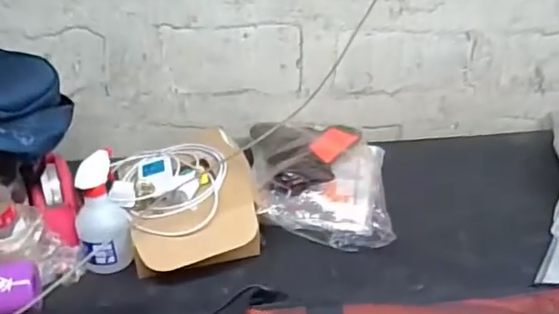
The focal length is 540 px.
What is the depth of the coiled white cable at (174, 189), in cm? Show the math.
Endpoints: (107, 192), (220, 191)
Physical size ≈ 19.7 cm
Size in pixels = √((220 − 107)² + (192 − 191)²) = 113 px
Distance from the camera = focal length × physical size / size in pixels = 540 × 19.7 / 113 = 94.1 cm
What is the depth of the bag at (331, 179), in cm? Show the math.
Endpoints: (256, 188), (384, 188)
Physical size ≈ 25.4 cm
Size in pixels = 384 − 256 = 128 px
Distance from the camera = focal length × physical size / size in pixels = 540 × 25.4 / 128 = 107.2 cm
